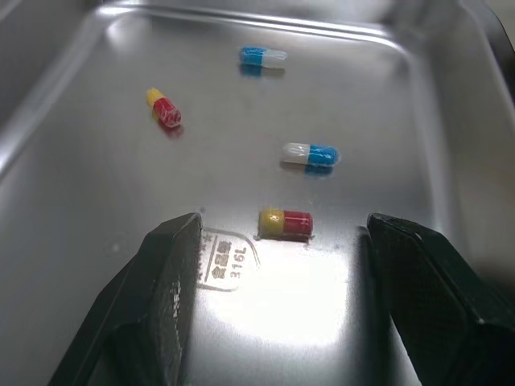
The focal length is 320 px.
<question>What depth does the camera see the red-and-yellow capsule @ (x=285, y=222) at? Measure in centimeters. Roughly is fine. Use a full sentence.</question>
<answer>The z-distance from the camera to the red-and-yellow capsule @ (x=285, y=222) is 10 centimeters.</answer>
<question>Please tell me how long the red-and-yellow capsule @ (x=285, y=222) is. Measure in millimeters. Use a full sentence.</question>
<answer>In real life, the red-and-yellow capsule @ (x=285, y=222) is about 17 millimeters long.</answer>
